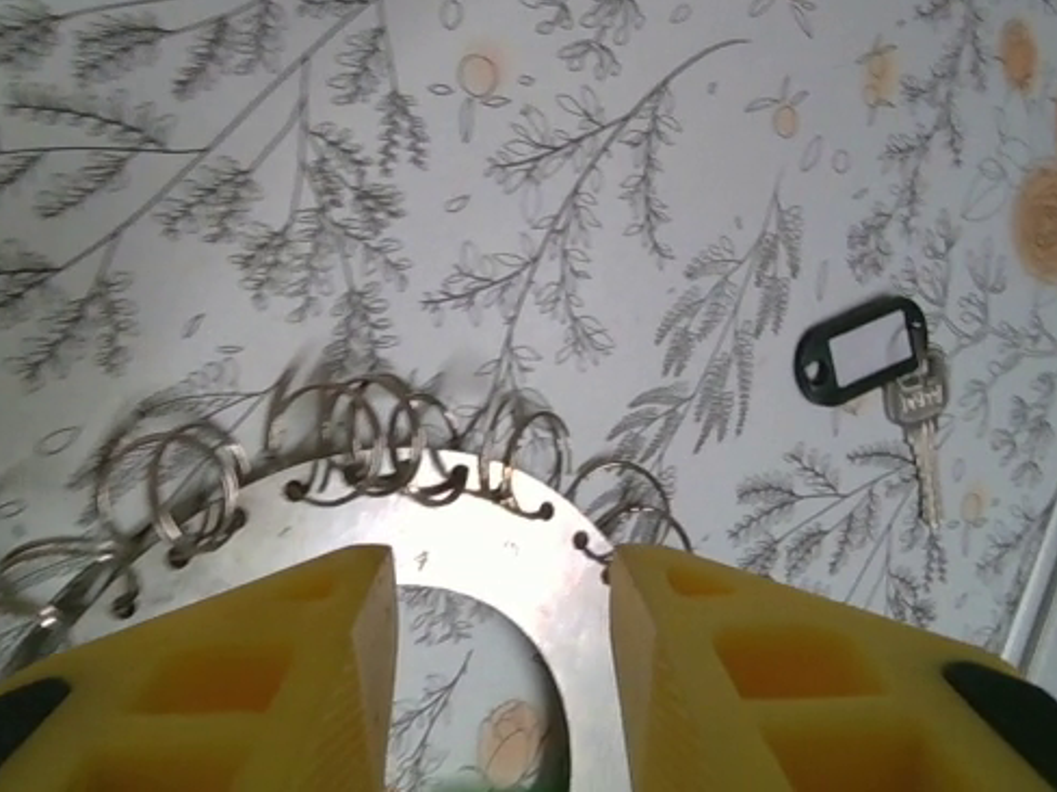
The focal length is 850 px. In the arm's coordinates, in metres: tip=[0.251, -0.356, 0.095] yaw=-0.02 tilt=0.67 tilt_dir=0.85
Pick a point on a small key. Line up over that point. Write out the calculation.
Small key: at (919, 397)
Spot straight below the gripper: (320, 470)
Offset right in the picture ≈ 0.175 m
Offset up in the picture ≈ 0.003 m
Picture right, in the arm's axes = (cos(yaw), sin(yaw)) = (cos(-0.02), sin(-0.02)) = (1.000, -0.020)
Picture up, in the arm's axes = (-sin(yaw), cos(yaw)) = (0.020, 1.000)
Move = offset right * picture right + offset up * picture up = 0.175 * (1.000, -0.020) + 0.003 * (0.020, 1.000) = (0.175, 0.000) m
Target = tip + move = (0.251, -0.356) + (0.175, 0.000) = (0.426, -0.356) m
Distance to move = sqrt(0.175^2 + 0.000^2) = 0.175 m
Lined up before moving (within 0.02 m)? 0.175 >= 0.02, so no
